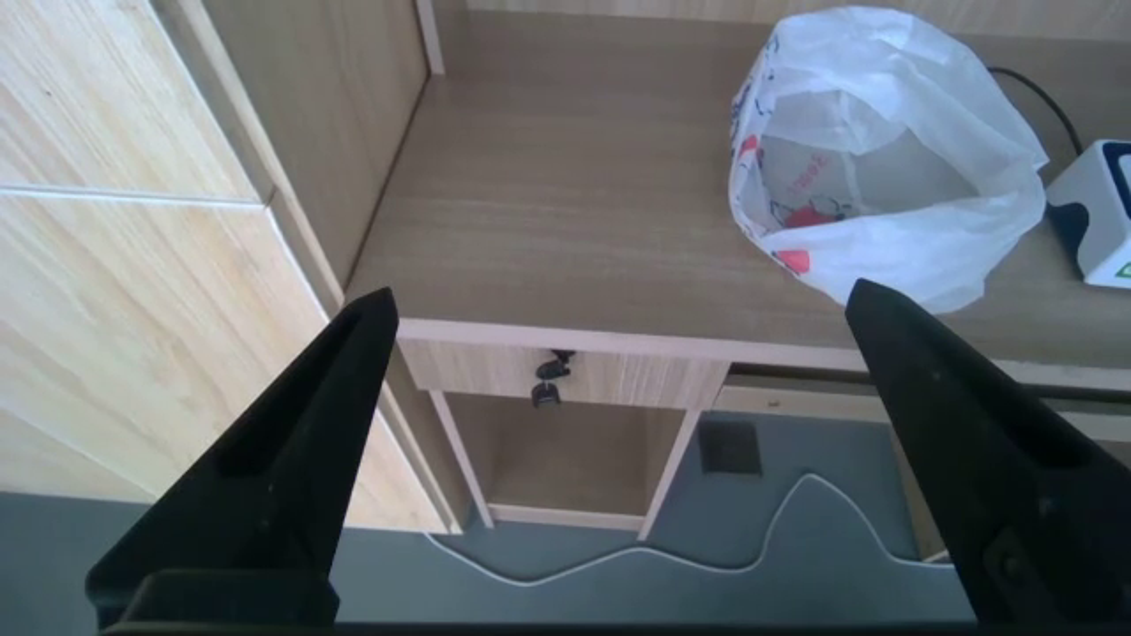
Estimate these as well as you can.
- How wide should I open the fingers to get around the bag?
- Approx. 24.4cm.
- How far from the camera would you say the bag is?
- Approx. 56.0cm.
